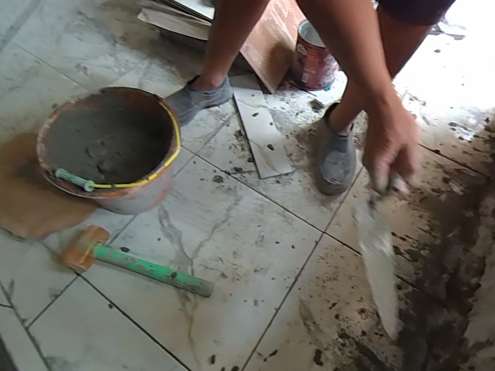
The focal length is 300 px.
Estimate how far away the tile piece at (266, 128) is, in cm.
87.1
